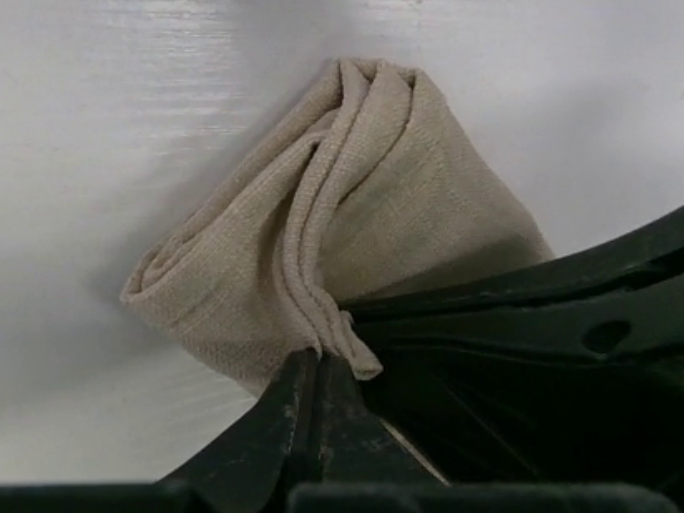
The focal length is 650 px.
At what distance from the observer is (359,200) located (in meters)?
0.150

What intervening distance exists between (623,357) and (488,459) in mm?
42

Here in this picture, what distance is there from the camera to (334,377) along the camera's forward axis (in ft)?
0.400

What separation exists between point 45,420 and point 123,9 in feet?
0.305

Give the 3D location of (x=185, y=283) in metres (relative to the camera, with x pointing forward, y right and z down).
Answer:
(0.138, -0.033, 0.006)

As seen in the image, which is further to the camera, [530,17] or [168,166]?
[530,17]

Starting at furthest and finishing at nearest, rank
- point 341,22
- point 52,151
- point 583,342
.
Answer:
point 341,22 > point 52,151 > point 583,342

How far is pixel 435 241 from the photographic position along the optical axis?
0.539 feet

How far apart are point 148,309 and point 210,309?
0.52 inches

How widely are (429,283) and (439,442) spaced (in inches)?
1.72

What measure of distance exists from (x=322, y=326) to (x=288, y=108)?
53 mm

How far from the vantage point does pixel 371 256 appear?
0.159m

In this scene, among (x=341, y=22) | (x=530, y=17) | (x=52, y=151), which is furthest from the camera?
(x=530, y=17)

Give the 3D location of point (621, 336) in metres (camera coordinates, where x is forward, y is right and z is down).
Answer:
(0.108, 0.047, 0.013)

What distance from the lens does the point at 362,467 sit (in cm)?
8.0

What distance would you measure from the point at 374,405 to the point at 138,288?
0.199 ft

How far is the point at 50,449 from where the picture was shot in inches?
5.97

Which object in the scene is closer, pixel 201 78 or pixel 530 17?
pixel 201 78

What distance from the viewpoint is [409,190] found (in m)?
0.157

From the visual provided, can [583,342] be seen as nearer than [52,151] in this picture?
Yes

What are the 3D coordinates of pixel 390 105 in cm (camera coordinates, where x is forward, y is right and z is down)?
(15.2, 1.1, -3.5)

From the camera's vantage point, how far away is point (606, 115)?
209 millimetres

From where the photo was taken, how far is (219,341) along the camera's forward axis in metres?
0.145
